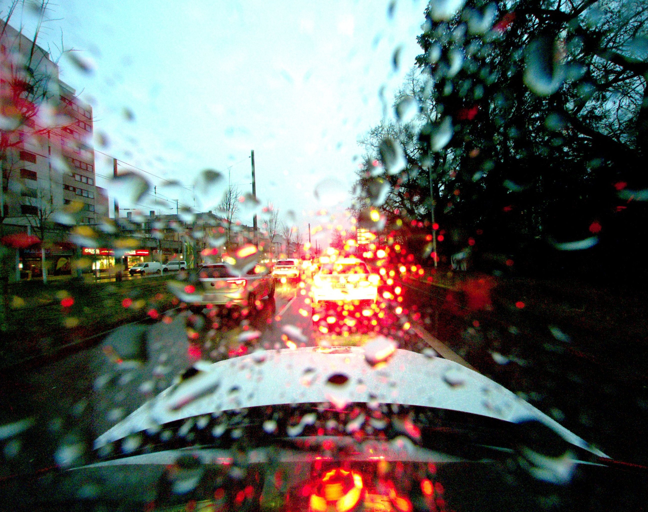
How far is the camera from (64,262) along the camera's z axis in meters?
33.4

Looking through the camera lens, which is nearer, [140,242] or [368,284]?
[368,284]

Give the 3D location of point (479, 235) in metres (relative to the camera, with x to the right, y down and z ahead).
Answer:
(5.57, -0.71, 8.95)

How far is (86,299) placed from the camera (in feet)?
29.6

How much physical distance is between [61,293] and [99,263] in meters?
46.3

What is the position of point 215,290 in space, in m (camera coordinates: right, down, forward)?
(-2.92, 0.92, 6.25)

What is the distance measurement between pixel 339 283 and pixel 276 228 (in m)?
20.2

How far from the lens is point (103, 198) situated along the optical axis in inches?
2436

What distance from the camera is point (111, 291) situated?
39.5 feet

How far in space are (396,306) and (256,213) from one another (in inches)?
631

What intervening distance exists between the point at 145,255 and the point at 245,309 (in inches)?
2244

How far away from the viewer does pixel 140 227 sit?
3152cm

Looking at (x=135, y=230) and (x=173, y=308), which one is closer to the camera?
(x=173, y=308)

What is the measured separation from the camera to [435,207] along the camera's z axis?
1445cm

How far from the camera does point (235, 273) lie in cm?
645

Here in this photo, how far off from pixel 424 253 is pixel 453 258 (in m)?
5.45

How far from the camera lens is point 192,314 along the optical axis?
19.8 ft

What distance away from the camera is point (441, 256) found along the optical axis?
13.5m

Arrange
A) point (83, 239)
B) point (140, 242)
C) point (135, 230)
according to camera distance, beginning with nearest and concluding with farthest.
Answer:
point (135, 230) < point (83, 239) < point (140, 242)

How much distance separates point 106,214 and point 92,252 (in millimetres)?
32316

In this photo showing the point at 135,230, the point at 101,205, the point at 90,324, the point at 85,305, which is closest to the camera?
the point at 90,324

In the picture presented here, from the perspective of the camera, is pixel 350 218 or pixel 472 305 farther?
pixel 350 218

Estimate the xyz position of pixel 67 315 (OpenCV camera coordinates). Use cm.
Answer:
(-688, 160, 640)
